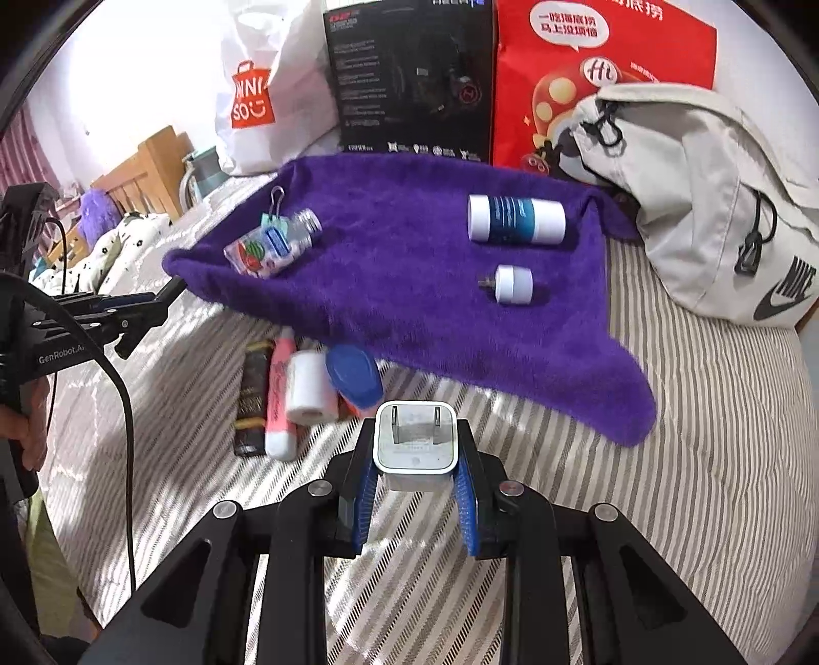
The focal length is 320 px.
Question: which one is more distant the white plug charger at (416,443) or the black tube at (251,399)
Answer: the black tube

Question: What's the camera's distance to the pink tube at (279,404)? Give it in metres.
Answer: 0.161 m

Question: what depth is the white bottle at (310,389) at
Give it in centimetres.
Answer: 15.0 cm

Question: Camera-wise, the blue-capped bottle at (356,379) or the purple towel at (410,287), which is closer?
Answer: the blue-capped bottle

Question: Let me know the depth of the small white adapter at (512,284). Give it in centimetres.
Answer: 18.5 cm

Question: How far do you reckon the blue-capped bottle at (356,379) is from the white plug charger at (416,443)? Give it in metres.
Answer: 0.056 m

